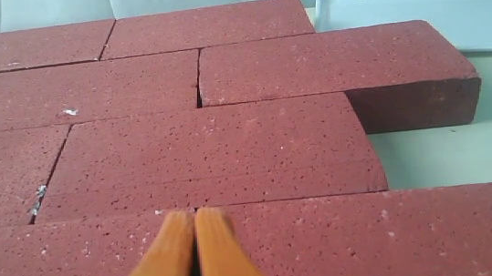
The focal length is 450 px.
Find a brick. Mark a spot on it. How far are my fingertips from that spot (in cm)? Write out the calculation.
Where the fingertips would meet: at (195, 244), depth ≈ 12.0 cm
Brick: at (405, 79), depth ≈ 38.2 cm
Forward = object depth - fingertip depth = 38.2 - 12.0 = 26.2 cm
Right of the fingertips ≈ 17.6 cm
Down from the fingertips ≈ -7.0 cm
Total distance = √(forward² + right² + down²) = √(26.2² + 17.6² + (-7.0)²) = 32.3 cm
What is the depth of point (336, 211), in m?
0.276
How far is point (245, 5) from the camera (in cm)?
57.1
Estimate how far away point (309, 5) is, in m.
0.685
